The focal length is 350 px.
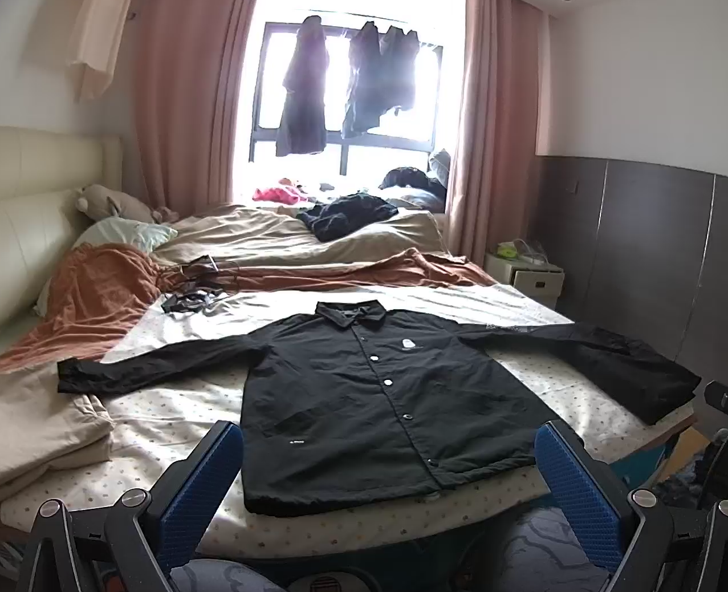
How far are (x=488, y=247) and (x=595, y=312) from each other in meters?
0.766

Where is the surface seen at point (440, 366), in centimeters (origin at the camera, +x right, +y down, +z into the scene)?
(14.5, 13.3, 64.1)

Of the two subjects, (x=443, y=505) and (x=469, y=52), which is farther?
(x=469, y=52)

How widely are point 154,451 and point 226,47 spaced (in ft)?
6.157

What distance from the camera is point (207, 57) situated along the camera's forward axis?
138.5 centimetres

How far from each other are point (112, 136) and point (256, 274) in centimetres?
129.0

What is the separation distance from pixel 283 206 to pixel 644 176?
1.957m

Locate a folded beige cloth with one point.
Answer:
(25,443)

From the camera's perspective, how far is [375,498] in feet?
1.103

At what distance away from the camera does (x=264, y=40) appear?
87.28 inches

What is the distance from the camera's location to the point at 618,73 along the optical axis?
1.312 m

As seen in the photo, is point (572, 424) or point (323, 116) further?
point (323, 116)

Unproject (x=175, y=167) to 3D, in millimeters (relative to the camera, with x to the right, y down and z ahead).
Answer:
(-1000, -692, 1575)

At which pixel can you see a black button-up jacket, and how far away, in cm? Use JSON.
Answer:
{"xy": [384, 397], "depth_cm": 54.5}

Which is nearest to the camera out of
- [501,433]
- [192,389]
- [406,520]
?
[406,520]

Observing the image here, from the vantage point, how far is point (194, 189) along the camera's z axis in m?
1.647

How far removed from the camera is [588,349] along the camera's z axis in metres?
0.650

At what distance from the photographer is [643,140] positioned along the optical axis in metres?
1.259

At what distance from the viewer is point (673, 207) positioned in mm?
1130
